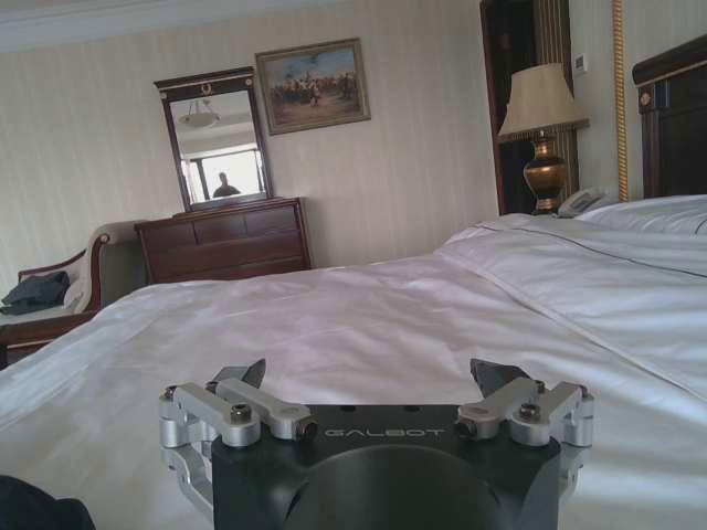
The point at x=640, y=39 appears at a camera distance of 1.738 meters.
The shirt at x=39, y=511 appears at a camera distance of 0.331 meters.
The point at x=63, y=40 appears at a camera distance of 3.197 meters.
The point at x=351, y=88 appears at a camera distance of 3.338 meters.
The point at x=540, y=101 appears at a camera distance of 2.071 meters.
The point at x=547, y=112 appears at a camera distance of 2.055 meters.
